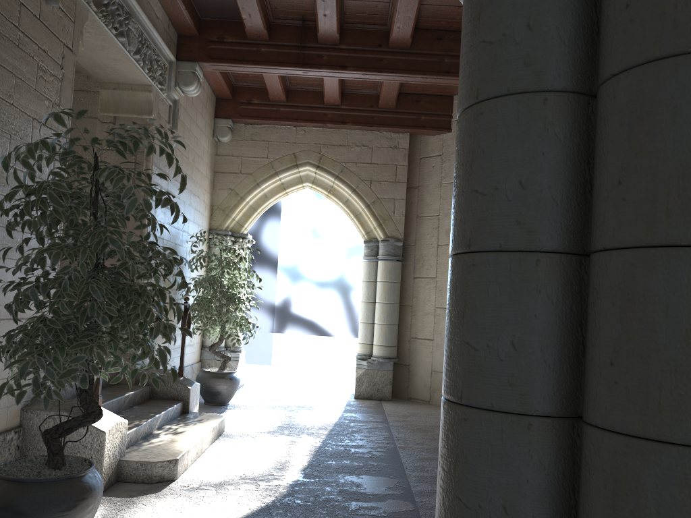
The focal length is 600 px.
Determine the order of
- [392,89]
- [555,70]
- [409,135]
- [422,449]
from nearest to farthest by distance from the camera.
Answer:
[555,70] → [422,449] → [392,89] → [409,135]

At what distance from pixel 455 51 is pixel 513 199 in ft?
14.9

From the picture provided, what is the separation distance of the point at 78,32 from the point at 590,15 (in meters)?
3.14

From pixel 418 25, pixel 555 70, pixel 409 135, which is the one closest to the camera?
pixel 555 70

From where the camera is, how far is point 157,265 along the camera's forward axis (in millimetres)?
2445

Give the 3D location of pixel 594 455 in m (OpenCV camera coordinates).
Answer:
(0.32, 0.22, 0.78)

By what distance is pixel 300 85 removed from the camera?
6.43m

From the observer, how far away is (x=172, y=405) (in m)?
4.25

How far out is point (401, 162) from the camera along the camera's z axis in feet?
21.6

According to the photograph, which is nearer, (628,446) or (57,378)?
(628,446)

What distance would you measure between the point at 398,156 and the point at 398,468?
3.87 m

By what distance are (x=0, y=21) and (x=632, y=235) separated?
9.06 ft

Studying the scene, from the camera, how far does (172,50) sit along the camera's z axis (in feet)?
16.0

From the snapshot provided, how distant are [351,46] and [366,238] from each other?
7.53 feet

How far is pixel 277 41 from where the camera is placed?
4.98 metres

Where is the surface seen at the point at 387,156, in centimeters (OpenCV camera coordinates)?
(46, -143, 658)

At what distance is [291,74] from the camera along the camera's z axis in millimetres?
5116

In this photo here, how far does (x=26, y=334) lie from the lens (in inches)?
77.3

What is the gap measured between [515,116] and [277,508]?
2.41 m

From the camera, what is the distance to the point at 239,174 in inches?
259

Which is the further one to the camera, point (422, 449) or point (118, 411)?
point (422, 449)

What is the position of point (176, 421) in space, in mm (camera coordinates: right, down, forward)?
(-1169, 930, 4133)

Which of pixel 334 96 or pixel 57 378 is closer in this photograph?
pixel 57 378
